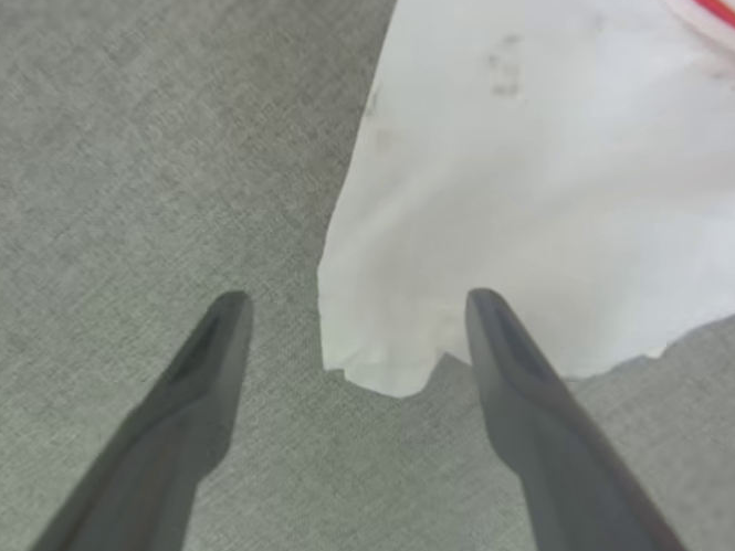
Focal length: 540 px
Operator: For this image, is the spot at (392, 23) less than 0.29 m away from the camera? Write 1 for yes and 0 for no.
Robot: 1
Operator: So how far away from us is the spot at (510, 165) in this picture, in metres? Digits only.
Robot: 0.13
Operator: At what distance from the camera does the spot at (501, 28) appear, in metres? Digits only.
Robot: 0.12
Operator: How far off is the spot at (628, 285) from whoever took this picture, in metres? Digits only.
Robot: 0.14
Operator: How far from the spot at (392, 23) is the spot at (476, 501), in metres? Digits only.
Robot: 0.13
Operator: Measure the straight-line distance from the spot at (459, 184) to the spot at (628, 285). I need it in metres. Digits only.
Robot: 0.05
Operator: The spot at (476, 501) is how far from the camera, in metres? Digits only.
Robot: 0.16
